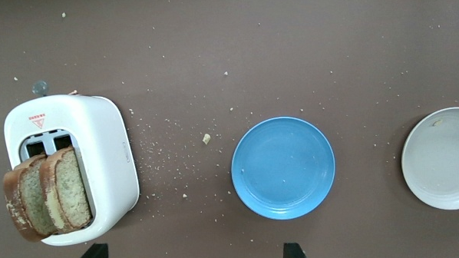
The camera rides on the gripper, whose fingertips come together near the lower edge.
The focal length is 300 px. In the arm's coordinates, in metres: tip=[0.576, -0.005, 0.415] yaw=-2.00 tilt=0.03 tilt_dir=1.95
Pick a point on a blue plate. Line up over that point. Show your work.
Blue plate: pixel (284, 157)
Spot straight below the gripper: (214, 145)
Offset right in the image ≈ 0.135 m
Offset up in the image ≈ -0.023 m
Image right, in the arm's axes = (cos(yaw), sin(yaw)) = (cos(-2.00), sin(-2.00)) = (-0.416, -0.909)
Image up, in the arm's axes = (-sin(yaw), cos(yaw)) = (0.909, -0.416)
Move = offset right * image right + offset up * image up = 0.135 * (-0.416, -0.909) + (-0.023) * (0.909, -0.416) = (-0.077, -0.113) m
New position = tip + move = (0.576, -0.005) + (-0.077, -0.113) = (0.499, -0.118) m
Length of the move = sqrt((-0.077)^2 + (-0.113)^2) = 0.137 m
Lined up before the move (within 0.02 m)? 0.137 >= 0.02, so no
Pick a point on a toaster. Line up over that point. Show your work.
Toaster: pixel (50, 124)
Spot straight below the gripper: (214, 145)
Offset right in the image ≈ -0.229 m
Offset up in the image ≈ 0.059 m
Image right, in the arm's axes = (cos(yaw), sin(yaw)) = (cos(-2.00), sin(-2.00)) = (-0.416, -0.909)
Image up, in the arm's axes = (-sin(yaw), cos(yaw)) = (0.909, -0.416)
Move = offset right * image right + offset up * image up = -0.229 * (-0.416, -0.909) + 0.059 * (0.909, -0.416) = (0.149, 0.184) m
New position = tip + move = (0.576, -0.005) + (0.149, 0.184) = (0.725, 0.179) m
Length of the move = sqrt(0.149^2 + 0.184^2) = 0.237 m
Lined up before the move (within 0.02 m)? 0.237 >= 0.02, so no
